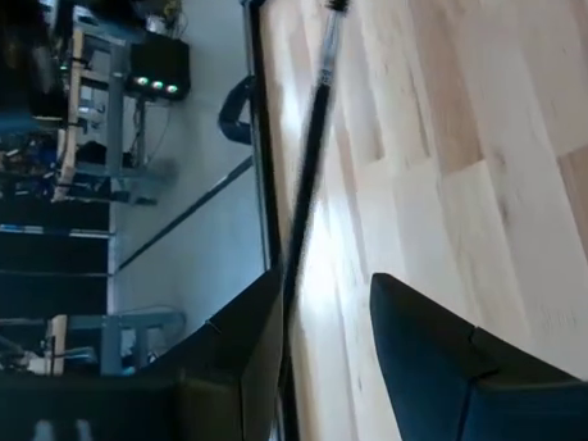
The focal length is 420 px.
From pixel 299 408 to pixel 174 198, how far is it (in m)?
3.423

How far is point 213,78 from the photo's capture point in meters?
3.200

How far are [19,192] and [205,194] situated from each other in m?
2.101

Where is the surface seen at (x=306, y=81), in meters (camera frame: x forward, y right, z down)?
(0.502, 0.016, -0.168)

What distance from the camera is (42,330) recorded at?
3.855 m

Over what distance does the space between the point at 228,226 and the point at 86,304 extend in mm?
2253

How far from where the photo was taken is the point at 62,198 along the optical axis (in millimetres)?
4142

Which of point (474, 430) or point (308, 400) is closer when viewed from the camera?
point (474, 430)

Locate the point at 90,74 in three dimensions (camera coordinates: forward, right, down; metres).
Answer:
(3.725, -1.831, -1.308)

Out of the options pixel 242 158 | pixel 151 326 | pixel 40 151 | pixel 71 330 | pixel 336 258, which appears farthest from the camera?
pixel 40 151

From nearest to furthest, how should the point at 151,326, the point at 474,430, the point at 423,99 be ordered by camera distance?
the point at 474,430
the point at 423,99
the point at 151,326

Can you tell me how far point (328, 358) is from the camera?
42.1 centimetres

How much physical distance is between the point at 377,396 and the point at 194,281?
9.534ft

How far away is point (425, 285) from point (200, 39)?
3.679 m

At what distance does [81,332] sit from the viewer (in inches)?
127.63

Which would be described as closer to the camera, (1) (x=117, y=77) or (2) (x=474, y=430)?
(2) (x=474, y=430)

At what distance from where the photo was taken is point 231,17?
3023 millimetres

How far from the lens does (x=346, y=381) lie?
396 mm

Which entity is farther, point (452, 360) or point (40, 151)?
point (40, 151)

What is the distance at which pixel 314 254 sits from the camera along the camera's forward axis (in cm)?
45.6

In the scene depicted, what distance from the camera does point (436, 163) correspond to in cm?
33.3

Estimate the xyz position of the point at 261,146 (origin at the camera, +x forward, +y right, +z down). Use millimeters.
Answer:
(558, -43, -99)

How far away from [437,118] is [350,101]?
11.8 centimetres
